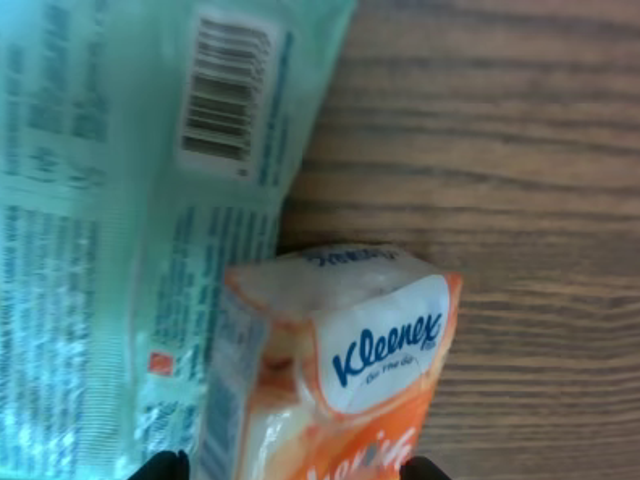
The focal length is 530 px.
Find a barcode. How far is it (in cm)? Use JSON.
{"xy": [225, 99], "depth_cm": 9.7}
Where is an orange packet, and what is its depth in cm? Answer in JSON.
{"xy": [336, 320], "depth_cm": 9.2}
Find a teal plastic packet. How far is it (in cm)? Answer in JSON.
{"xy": [110, 113], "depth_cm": 9.7}
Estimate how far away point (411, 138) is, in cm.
12.2
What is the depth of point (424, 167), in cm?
12.5
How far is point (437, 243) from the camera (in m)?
0.13
